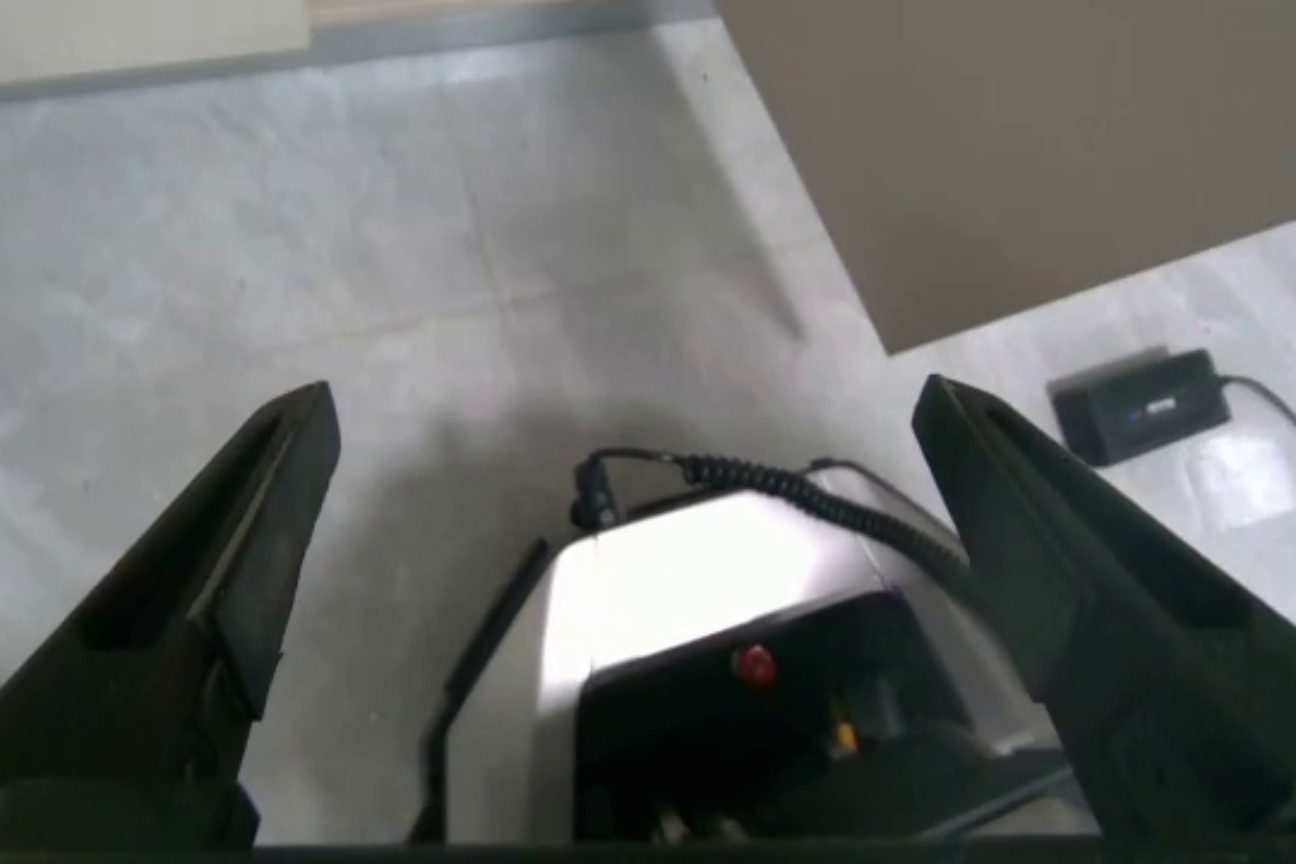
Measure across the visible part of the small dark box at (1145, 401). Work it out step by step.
Real size: about 19.9 cm
Opposite edges: (1061, 430), (1221, 376)
Size in pixels = sqrt((1221 - 1061)^2 + (430 - 376)^2) = 169 px
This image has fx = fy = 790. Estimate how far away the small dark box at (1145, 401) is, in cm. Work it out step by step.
Depth = focal length * real size / size in pixels = 790 * 19.9 / 169 = 93.0 cm
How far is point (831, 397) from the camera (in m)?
0.869
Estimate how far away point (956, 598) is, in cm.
59.7
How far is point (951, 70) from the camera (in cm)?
56.3
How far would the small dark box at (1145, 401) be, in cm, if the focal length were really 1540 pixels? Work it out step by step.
Depth = focal length * real size / size in pixels = 1540 * 19.9 / 169 = 181.3 cm
